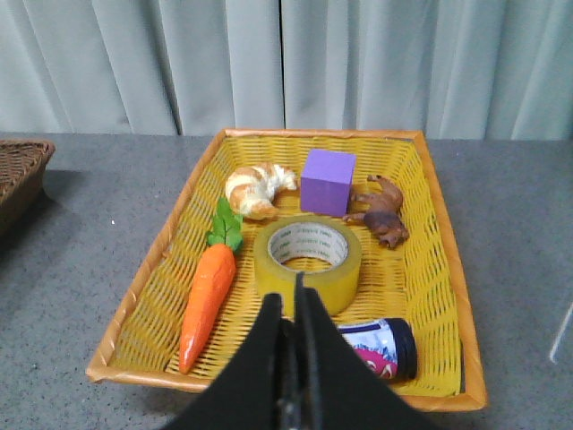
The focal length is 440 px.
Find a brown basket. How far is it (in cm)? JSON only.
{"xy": [24, 159], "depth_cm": 64.8}
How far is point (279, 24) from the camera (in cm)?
67.7
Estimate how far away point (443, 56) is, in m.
0.678
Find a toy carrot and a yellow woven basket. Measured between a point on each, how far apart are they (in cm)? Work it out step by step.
Toy carrot: pixel (216, 269), depth ≈ 44.9 cm
Yellow woven basket: pixel (414, 282), depth ≈ 44.9 cm
Offset in the image plane ≈ 20.3 cm
Depth offset = 44.9 − 44.9 = 0.0 cm
Total distance = √(offset in the image plane² + depth offset²) = √(20.3² + 0.0²) = 20.3 cm
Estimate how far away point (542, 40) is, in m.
0.642
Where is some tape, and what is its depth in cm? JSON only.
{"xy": [311, 236], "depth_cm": 48.7}
